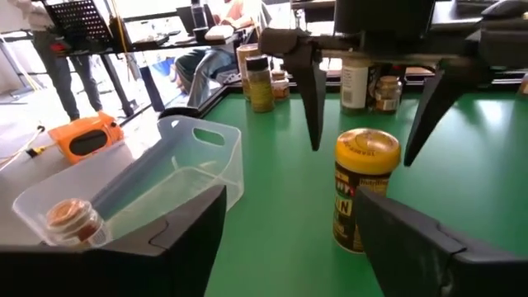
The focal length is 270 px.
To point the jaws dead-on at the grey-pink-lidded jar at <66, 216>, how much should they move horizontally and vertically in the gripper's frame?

19.8cm to the left; 8.7cm down

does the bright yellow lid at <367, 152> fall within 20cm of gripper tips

Yep

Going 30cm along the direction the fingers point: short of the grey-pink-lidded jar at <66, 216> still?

Nope

